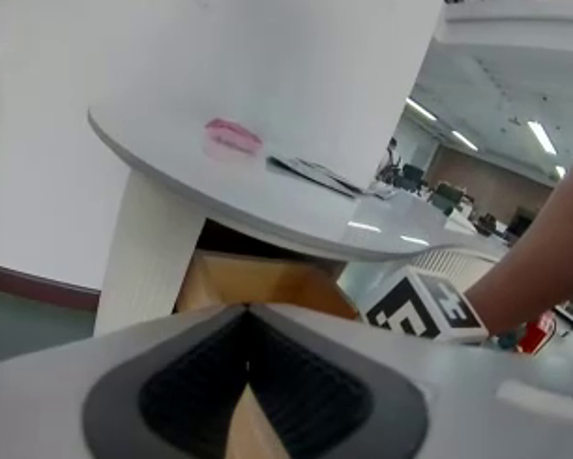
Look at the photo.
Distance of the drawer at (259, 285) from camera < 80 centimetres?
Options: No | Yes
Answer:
Yes
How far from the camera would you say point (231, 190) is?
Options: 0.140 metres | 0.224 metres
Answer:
0.224 metres
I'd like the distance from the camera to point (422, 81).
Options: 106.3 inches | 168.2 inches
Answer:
168.2 inches
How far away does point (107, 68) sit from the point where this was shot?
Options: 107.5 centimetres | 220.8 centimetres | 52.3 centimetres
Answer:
52.3 centimetres
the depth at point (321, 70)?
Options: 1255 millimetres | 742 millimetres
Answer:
742 millimetres
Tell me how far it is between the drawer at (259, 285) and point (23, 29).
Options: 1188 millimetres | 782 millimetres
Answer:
782 millimetres
